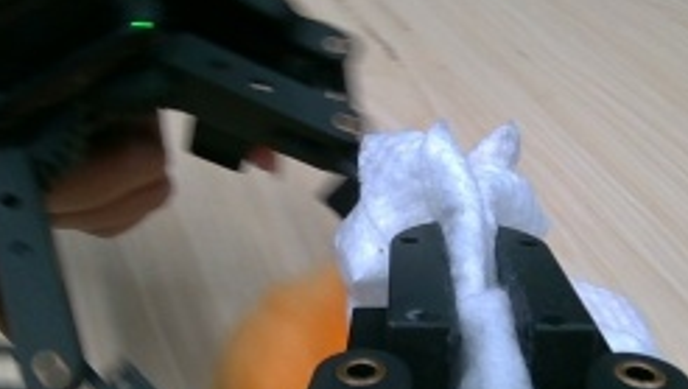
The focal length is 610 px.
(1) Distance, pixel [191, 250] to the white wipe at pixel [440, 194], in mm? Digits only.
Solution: 179
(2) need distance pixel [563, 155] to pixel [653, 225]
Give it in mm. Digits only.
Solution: 61
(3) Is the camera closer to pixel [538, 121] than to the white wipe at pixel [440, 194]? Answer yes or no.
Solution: No
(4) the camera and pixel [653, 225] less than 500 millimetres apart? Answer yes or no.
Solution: Yes
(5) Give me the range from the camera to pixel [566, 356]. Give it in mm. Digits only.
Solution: 72
